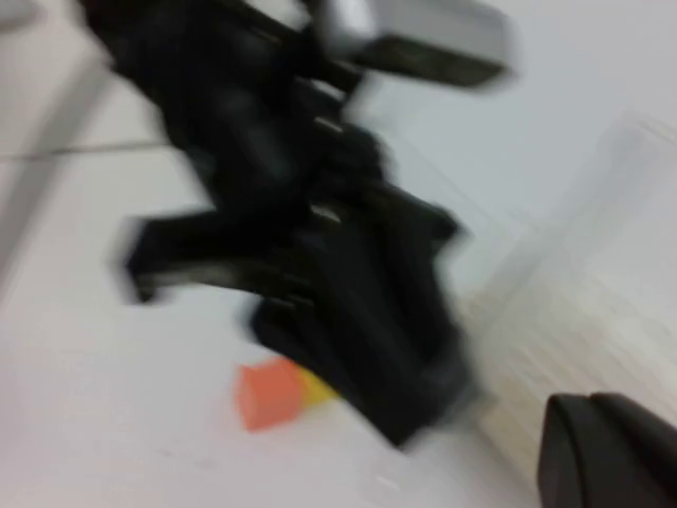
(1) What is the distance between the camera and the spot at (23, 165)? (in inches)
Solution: Estimated at 23.0 in.
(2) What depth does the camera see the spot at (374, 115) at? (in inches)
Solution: Estimated at 31.1 in.
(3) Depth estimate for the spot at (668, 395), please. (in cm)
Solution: It's 39.8 cm away.
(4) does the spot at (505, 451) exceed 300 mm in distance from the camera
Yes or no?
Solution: Yes
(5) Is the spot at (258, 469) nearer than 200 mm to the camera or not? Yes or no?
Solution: No
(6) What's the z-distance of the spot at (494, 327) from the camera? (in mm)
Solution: 442 mm.
